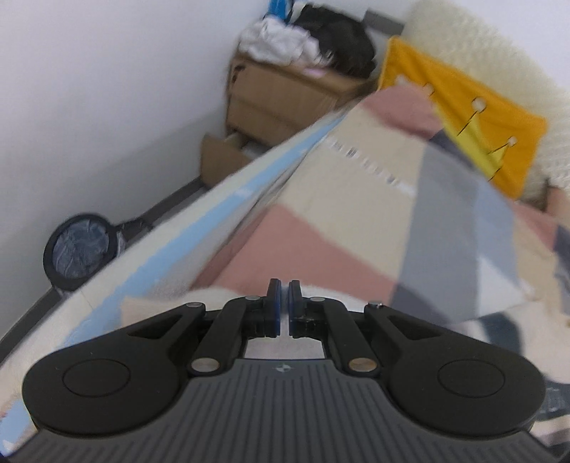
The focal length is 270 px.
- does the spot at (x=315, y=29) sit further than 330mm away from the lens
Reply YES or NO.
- YES
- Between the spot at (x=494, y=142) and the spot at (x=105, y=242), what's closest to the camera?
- the spot at (x=105, y=242)
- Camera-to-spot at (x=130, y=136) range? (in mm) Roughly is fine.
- 665mm
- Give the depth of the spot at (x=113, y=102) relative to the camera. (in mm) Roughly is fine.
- 551mm
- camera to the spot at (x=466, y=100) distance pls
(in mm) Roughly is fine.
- 662mm
